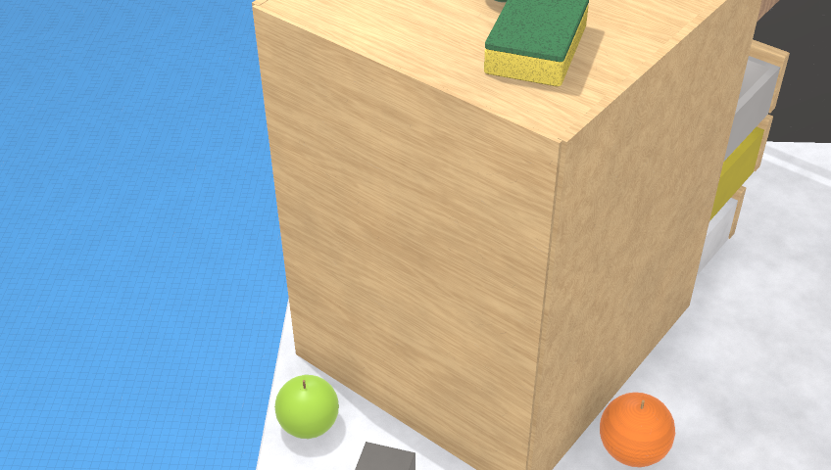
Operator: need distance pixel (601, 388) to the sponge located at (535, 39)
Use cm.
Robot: That's roughly 41.4 centimeters.
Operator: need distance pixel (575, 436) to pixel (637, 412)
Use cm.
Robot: That's roughly 7.6 centimeters.
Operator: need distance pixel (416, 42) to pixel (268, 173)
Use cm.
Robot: That's roughly 160.5 centimeters.
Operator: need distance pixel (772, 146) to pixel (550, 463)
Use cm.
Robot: That's roughly 61.0 centimeters.
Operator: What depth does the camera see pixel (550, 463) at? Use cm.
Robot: Depth: 101.9 centimeters.
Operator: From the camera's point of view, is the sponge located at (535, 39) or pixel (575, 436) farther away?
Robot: Pixel (575, 436).
